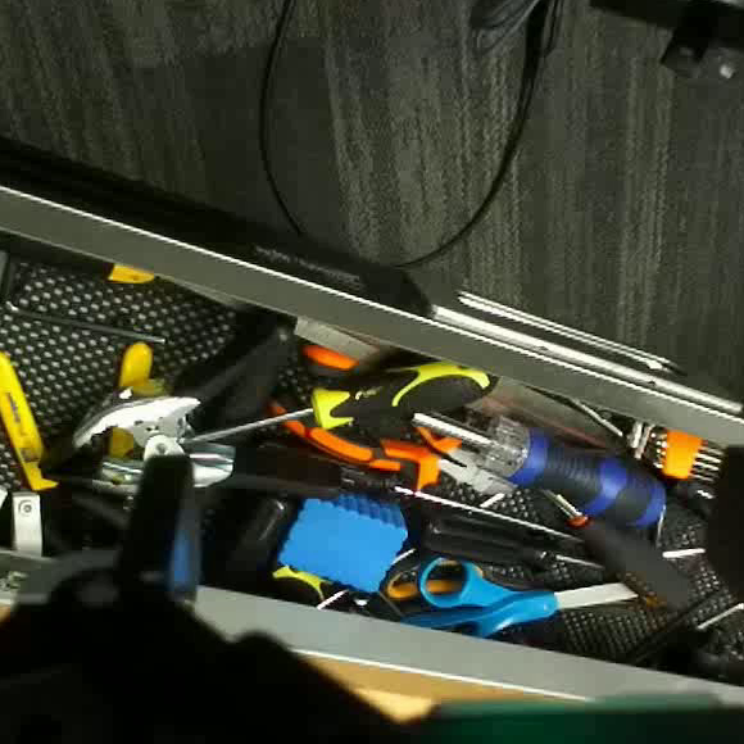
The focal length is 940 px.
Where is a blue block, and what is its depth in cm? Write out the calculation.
Location: (349, 530)
Opposite edges: (297, 519), (397, 554)
Size in pixels = sqrt((397 - 297)^2 + (554 - 519)^2) = 106 px
True size ≈ 6.1 cm
Depth = focal length * true size / size in pixels = 940 * 6.1 / 106 = 54.1 cm
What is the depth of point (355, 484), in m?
0.531
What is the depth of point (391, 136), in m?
1.307
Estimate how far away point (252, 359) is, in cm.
47.4
